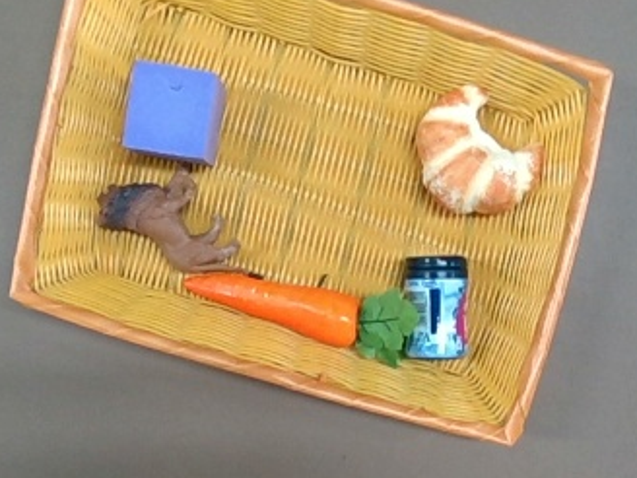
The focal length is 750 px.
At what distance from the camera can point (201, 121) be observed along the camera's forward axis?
561 mm

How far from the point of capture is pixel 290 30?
60.3 centimetres

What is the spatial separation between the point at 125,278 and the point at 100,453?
146 millimetres

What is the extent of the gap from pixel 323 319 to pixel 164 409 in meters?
0.156

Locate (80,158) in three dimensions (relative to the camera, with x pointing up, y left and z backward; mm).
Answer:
(59, 179, -588)

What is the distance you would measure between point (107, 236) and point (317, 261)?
0.553ft

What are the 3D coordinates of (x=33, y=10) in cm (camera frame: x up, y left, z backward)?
(18.0, 22.6, -63.7)

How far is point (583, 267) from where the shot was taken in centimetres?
60.8

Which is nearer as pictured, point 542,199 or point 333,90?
point 542,199

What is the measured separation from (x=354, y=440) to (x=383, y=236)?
16.9cm

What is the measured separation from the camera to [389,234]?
612 mm

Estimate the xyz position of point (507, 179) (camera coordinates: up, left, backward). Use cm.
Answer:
(4.4, -14.2, -56.6)

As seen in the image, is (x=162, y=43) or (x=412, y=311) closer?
(x=412, y=311)

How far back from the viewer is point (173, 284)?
611mm

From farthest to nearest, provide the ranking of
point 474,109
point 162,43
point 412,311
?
point 162,43 > point 474,109 > point 412,311

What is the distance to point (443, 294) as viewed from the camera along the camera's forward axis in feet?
1.846

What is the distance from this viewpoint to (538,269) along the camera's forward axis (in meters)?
0.564

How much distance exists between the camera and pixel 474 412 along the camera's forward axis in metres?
0.558

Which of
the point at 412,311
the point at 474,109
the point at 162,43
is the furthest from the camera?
the point at 162,43

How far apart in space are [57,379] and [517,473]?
15.25 inches

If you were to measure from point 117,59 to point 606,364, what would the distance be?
460 millimetres

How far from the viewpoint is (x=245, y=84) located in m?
0.620

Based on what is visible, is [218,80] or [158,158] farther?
[158,158]
